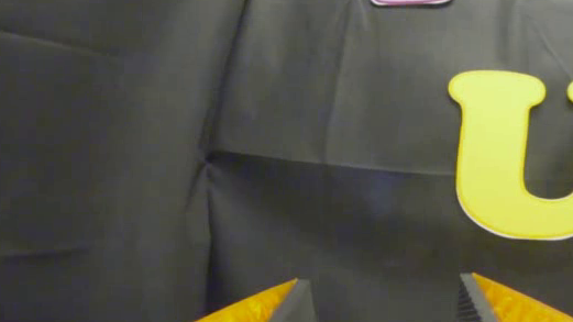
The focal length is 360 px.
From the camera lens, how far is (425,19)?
0.621 m

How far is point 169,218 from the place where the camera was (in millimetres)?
740

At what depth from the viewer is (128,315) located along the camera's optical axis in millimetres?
641

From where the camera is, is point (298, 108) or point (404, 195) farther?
point (298, 108)

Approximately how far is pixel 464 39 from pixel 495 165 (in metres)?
0.289

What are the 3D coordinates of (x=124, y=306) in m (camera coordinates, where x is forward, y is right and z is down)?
(0.640, -0.372, 0.351)

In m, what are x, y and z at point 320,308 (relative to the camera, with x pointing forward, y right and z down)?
(0.684, 0.051, 0.354)

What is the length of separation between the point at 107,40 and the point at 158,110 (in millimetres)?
202

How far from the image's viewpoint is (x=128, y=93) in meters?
0.647

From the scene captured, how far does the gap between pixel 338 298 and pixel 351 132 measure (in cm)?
38.7

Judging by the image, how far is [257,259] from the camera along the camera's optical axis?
765mm

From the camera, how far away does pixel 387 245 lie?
2.050 feet

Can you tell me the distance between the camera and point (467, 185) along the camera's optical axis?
0.548 meters

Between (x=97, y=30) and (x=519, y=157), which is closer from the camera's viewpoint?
(x=519, y=157)

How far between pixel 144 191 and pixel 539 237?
0.755 meters

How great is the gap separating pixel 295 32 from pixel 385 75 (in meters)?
0.275

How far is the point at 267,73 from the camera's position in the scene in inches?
31.35

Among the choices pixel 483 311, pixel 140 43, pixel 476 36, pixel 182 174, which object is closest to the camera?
pixel 483 311

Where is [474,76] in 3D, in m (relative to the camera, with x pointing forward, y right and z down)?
(0.552, 0.337, -0.174)

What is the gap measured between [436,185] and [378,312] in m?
0.315

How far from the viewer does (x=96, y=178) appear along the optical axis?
0.609 m

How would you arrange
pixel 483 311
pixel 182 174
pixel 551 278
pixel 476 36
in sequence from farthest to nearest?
1. pixel 182 174
2. pixel 476 36
3. pixel 551 278
4. pixel 483 311

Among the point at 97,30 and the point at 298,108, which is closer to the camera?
the point at 97,30
